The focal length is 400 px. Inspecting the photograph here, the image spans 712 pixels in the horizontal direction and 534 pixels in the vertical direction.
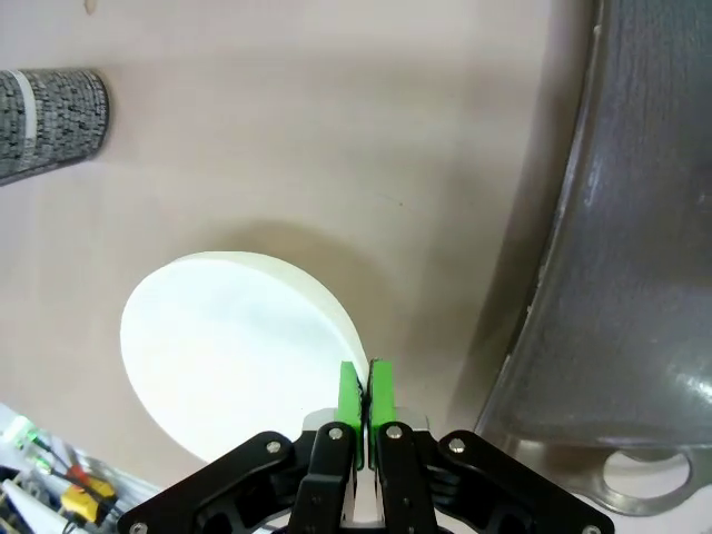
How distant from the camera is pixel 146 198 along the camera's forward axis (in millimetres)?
182

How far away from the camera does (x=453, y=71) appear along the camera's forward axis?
0.14 m

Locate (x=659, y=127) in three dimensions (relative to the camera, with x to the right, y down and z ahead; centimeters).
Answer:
(12.9, -6.3, 13.0)

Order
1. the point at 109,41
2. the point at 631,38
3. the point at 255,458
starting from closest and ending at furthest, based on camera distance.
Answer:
the point at 255,458 → the point at 631,38 → the point at 109,41

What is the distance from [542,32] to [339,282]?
0.462ft

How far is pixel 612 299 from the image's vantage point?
6.40 inches

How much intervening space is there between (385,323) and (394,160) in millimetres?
75

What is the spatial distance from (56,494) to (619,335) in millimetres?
1013

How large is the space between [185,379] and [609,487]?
9.75 inches

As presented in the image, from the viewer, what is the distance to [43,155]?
12.8 cm

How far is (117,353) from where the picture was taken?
227 millimetres

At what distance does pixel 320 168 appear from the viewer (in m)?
0.17

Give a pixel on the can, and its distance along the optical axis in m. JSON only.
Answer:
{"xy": [50, 124], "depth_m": 0.123}

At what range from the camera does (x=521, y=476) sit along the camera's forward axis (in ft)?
0.27

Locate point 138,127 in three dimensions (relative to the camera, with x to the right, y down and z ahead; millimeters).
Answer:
(-107, -72, 168)

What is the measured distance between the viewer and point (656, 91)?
124mm

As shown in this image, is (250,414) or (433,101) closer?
(433,101)
